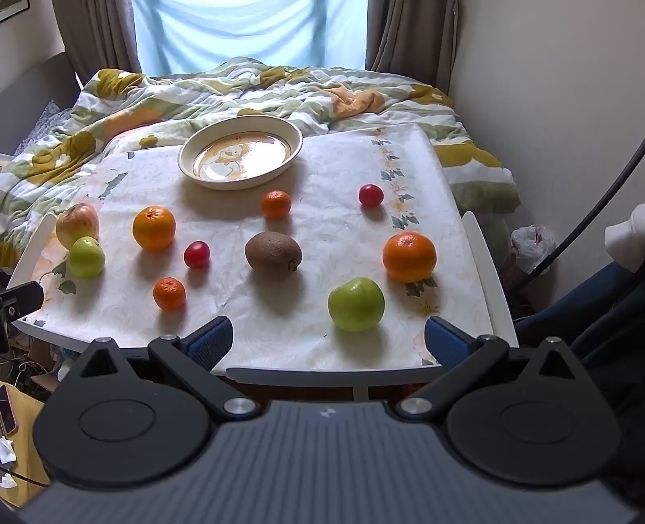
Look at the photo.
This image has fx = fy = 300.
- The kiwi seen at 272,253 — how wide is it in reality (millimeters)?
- 60 mm or so.
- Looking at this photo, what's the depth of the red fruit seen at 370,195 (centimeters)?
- Depth: 38 cm.
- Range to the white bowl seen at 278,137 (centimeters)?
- It's about 48 cm away.
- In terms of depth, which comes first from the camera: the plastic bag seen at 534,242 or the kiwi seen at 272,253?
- That's the kiwi.
